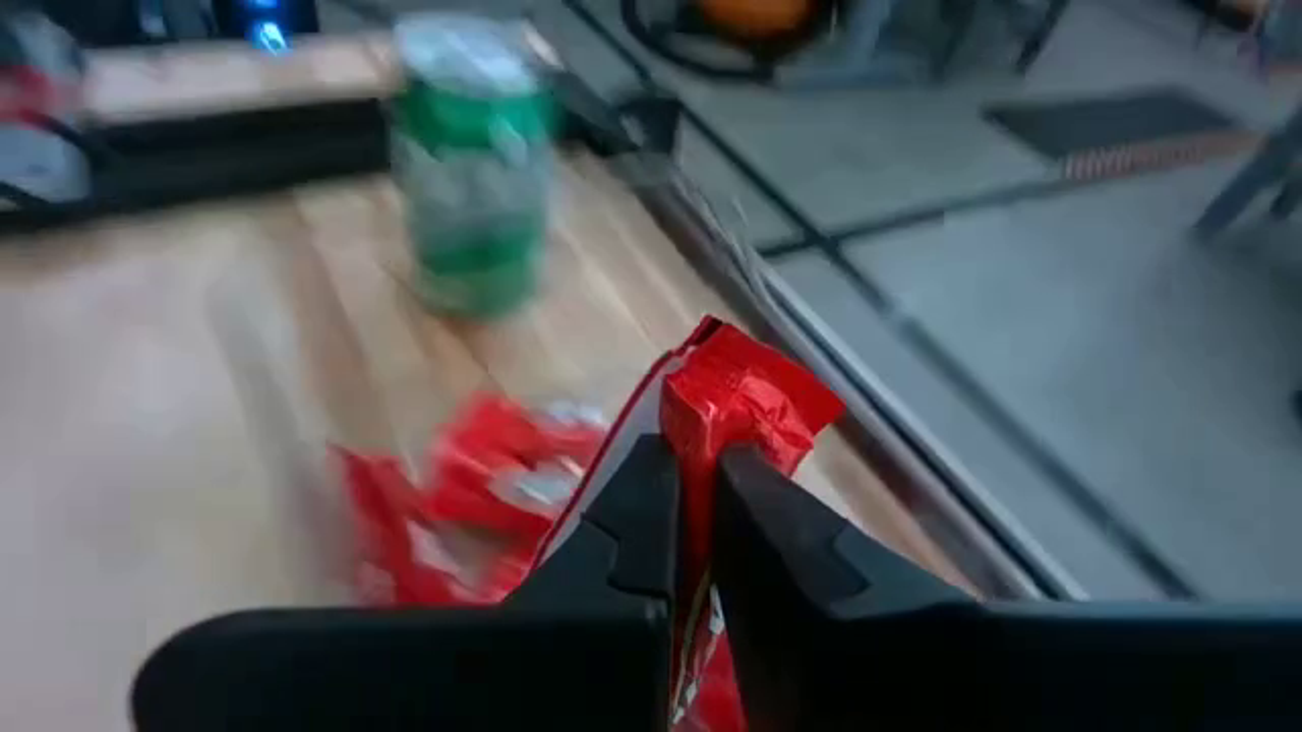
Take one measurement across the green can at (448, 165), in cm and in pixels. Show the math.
Real span ≈ 6.7 cm
Edges: (391, 164), (552, 169)
Span in pixels = √((552 − 391)² + (169 − 164)²) = 161 px
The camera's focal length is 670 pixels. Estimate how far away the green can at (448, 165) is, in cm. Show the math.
Depth = focal length × real span ÷ span in pixels = 670 × 6.7 ÷ 161 = 27.9 cm
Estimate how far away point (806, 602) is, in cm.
6.1
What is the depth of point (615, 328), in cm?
34.7
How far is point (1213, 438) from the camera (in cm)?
164.7
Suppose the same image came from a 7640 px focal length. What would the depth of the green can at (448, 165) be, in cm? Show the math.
Depth = focal length × real span ÷ span in pixels = 7640 × 6.7 ÷ 161 = 317.9 cm
